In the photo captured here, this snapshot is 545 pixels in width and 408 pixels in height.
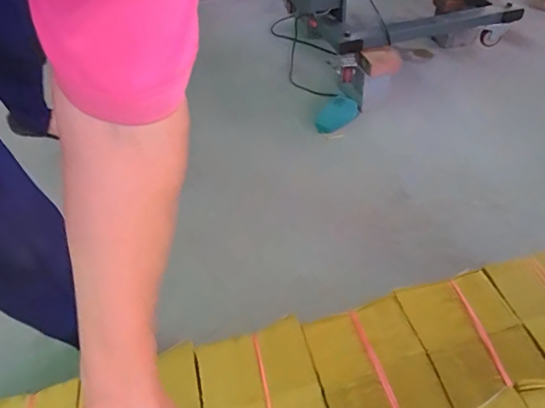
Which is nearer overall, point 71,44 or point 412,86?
point 71,44

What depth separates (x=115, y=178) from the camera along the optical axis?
304 millimetres

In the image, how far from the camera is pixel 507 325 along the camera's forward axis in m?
0.63

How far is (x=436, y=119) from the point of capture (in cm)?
144.8

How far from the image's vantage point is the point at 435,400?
1.843ft

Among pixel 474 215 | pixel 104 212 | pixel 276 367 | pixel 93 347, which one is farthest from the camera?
pixel 474 215

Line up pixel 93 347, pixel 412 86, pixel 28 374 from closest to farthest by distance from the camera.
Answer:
1. pixel 93 347
2. pixel 28 374
3. pixel 412 86

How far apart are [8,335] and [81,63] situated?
0.88 m

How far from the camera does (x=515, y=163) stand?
140.6 centimetres

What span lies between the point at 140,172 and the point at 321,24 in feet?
4.02

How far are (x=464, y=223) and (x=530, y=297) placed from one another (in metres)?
0.45

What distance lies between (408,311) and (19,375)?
2.511ft

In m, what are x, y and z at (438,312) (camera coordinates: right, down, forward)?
(0.256, 0.169, 0.650)

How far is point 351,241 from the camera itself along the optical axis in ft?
3.70

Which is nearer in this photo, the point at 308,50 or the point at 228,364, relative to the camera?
the point at 228,364

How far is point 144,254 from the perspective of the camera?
32.6 cm

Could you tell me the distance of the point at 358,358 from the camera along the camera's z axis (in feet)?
2.00

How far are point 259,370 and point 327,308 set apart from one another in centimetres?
44.0

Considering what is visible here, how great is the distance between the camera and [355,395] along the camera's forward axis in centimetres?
57.7

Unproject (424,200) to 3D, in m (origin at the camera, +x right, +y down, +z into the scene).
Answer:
(0.424, -0.009, 1.177)

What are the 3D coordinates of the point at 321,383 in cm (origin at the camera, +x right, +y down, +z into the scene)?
(6.8, 24.8, 59.1)

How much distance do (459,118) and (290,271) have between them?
82.5 cm

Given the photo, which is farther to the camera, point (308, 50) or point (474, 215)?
point (308, 50)
